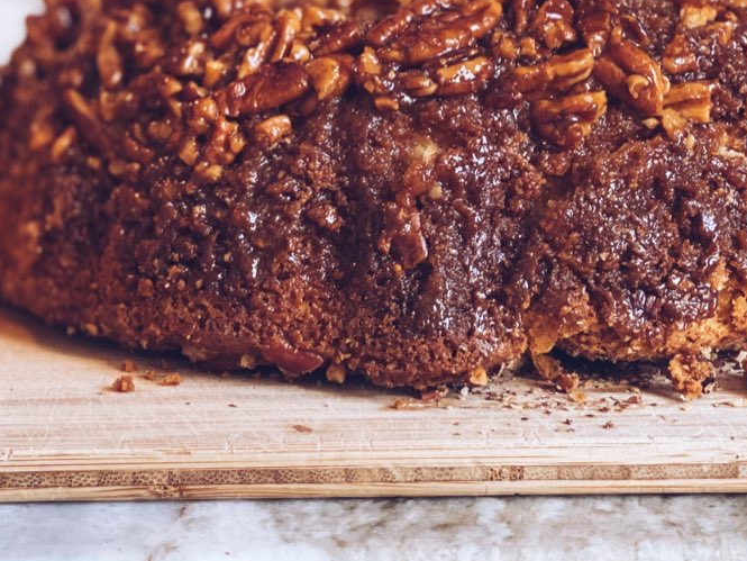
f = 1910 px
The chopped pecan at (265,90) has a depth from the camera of 0.51 meters.
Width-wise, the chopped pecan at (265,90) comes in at 0.01 meters.
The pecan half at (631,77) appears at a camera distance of 0.50 meters.
